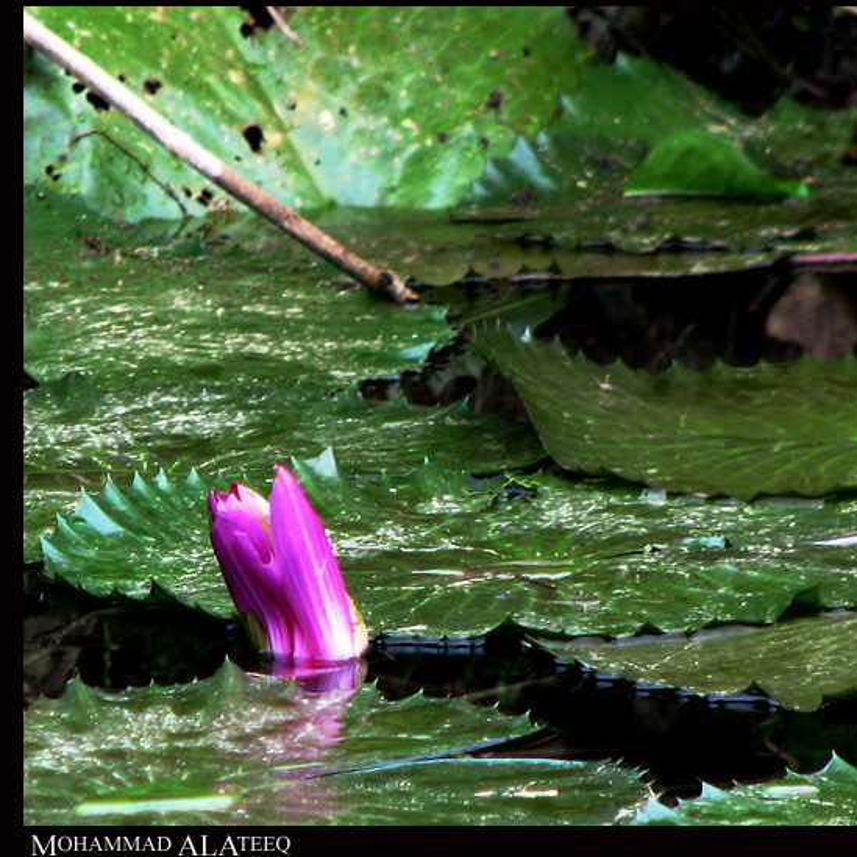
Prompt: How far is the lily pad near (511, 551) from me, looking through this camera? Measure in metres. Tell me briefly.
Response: About 0.772m.

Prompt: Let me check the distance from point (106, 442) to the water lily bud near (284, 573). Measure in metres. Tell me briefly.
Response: Roughly 0.240m.

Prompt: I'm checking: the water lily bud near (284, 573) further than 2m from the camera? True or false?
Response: False

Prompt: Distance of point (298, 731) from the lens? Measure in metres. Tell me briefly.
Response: Around 0.640m.

